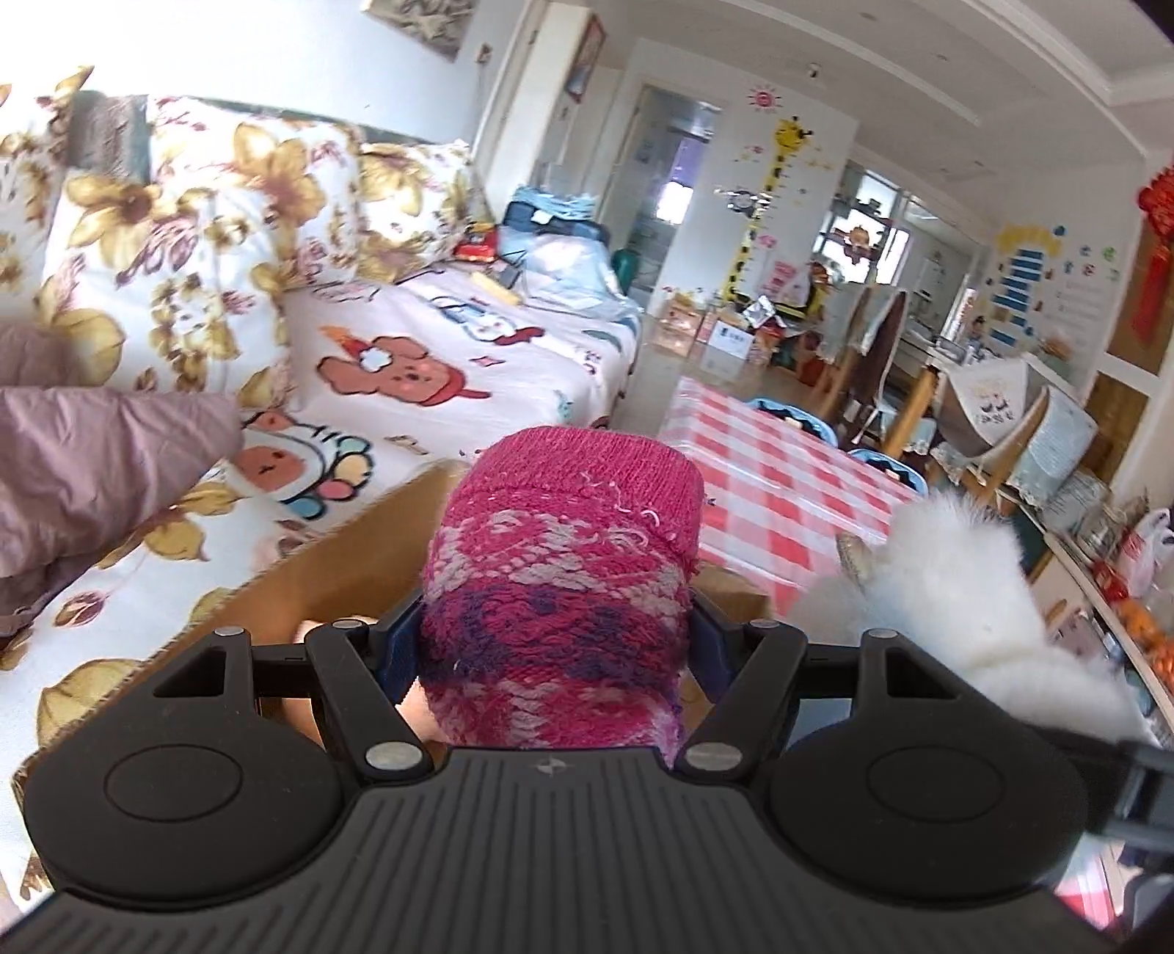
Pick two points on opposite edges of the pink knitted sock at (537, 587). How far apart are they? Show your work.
Physical size ~ 5.9 cm
Endpoints: (424, 577), (688, 602)
Size in pixels = sqrt((688 - 424)**2 + (602 - 577)**2) = 265 px
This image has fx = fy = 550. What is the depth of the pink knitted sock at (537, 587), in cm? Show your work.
Depth = focal length * physical size / size in pixels = 550 * 5.9 / 265 = 12.2 cm
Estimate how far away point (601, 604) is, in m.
0.11
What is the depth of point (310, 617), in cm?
22.9
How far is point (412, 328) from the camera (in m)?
1.02
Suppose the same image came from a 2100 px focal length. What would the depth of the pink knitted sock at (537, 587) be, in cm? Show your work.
Depth = focal length * physical size / size in pixels = 2100 * 5.9 / 265 = 46.8 cm
